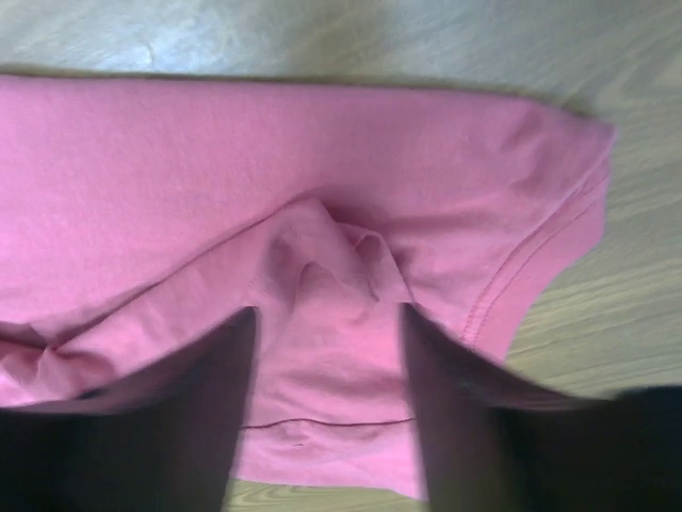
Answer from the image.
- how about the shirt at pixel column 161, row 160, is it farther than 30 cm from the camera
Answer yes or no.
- No
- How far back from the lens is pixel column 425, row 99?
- ~15.9 cm
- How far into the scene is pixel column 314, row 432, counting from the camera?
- ~23.4 cm
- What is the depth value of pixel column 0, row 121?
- ~16.0 cm
